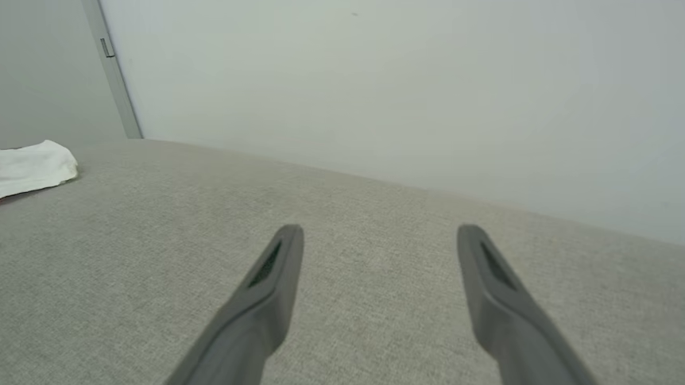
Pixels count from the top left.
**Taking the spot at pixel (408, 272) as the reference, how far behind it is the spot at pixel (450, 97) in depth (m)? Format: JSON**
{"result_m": 0.243}

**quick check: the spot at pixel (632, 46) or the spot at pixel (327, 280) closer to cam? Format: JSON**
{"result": "spot at pixel (327, 280)"}

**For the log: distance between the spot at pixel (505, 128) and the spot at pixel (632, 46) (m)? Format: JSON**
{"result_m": 0.156}

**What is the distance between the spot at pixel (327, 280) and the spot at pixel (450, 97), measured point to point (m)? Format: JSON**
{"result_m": 0.345}

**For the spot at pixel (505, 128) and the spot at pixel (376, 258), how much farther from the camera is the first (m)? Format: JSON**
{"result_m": 0.204}

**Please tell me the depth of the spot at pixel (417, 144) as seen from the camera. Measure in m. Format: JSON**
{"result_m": 0.558}

